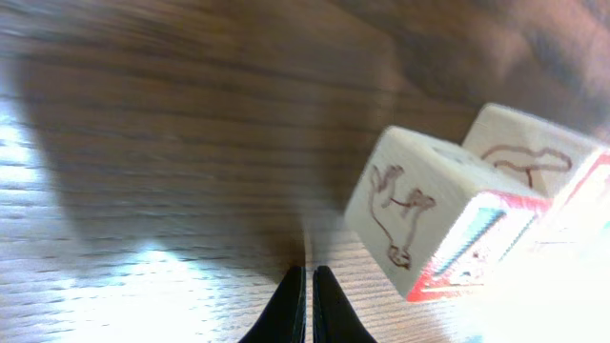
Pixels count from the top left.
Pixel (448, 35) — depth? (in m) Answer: 0.072
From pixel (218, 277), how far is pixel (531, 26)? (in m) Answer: 0.106
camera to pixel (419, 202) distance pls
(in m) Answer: 0.065
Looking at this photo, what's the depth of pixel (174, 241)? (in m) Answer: 0.074
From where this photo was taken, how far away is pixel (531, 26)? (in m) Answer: 0.079
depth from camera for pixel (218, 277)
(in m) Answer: 0.085
